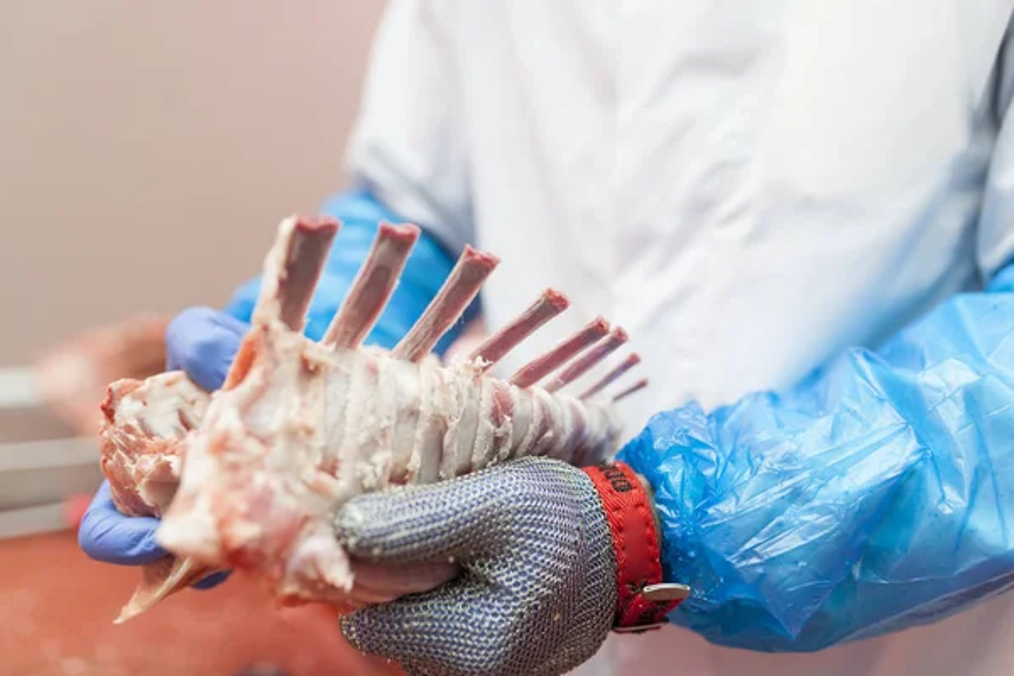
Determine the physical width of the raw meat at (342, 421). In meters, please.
0.148 m

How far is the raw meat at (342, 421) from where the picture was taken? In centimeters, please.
45.6 cm

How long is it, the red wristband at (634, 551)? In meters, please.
0.075 m

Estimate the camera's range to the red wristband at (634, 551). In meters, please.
0.522 m

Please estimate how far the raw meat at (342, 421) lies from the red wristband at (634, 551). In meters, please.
0.150 m

